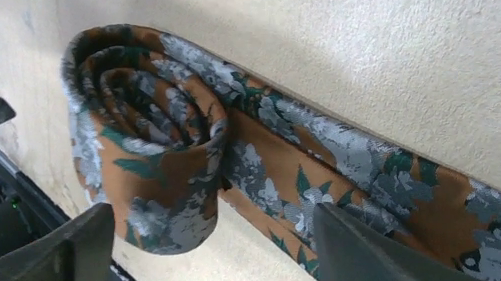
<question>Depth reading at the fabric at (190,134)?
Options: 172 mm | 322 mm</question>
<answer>172 mm</answer>
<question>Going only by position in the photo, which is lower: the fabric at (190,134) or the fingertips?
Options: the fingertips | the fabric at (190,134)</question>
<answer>the fingertips</answer>
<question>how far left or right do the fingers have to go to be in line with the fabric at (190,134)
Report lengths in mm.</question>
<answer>left: 9 mm</answer>
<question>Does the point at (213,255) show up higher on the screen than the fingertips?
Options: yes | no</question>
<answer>no</answer>
